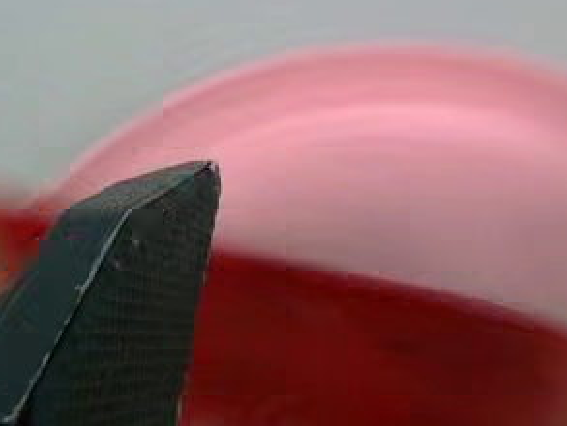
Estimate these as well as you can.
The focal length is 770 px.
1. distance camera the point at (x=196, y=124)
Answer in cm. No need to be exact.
That's 24 centimeters.
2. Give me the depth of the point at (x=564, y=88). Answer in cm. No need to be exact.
Close to 24 centimeters.
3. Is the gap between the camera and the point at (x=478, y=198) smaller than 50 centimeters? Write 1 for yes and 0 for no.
1
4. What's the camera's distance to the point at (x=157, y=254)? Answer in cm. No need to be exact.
That's 9 centimeters.
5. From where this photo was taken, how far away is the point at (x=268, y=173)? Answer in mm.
Its depth is about 231 millimeters.
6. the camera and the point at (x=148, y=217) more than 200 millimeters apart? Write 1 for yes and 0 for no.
0
